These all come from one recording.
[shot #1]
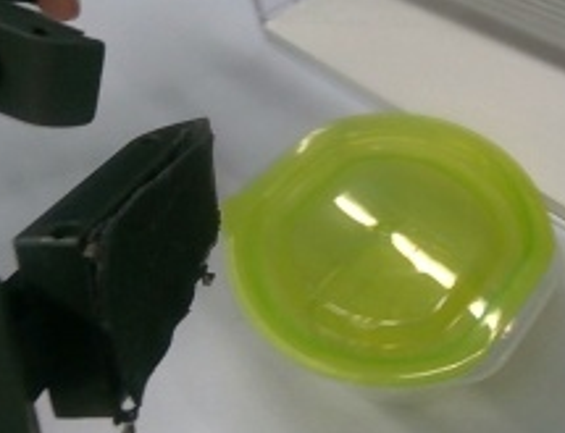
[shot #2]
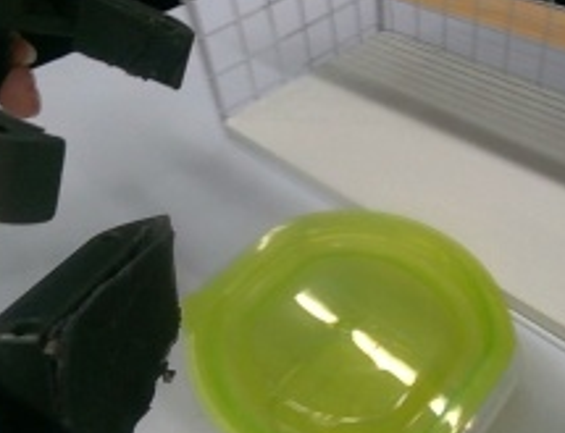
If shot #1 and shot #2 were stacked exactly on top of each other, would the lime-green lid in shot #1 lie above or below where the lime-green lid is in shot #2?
above
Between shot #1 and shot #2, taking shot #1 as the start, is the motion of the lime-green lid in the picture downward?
yes
